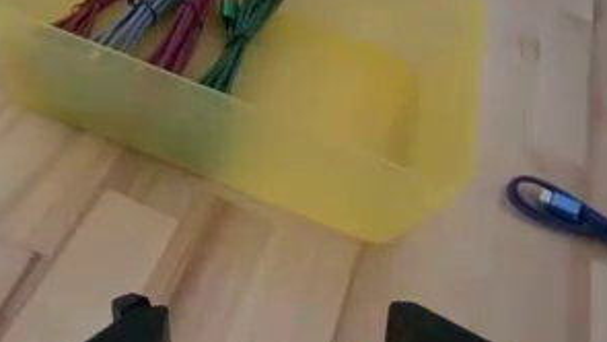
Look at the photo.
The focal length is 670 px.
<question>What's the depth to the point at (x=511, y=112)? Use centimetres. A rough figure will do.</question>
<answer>Roughly 50 cm from the viewpoint.</answer>
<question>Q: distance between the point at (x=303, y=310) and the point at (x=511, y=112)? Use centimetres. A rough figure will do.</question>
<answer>~25 cm</answer>
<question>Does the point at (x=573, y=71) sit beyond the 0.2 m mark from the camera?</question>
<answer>yes</answer>
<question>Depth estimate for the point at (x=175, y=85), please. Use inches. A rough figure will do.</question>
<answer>Its depth is about 12 in.</answer>
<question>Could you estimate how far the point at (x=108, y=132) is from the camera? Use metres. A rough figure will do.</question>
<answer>That's 0.36 m.</answer>
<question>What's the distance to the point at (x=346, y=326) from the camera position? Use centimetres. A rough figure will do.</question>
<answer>I'd estimate 34 cm.</answer>
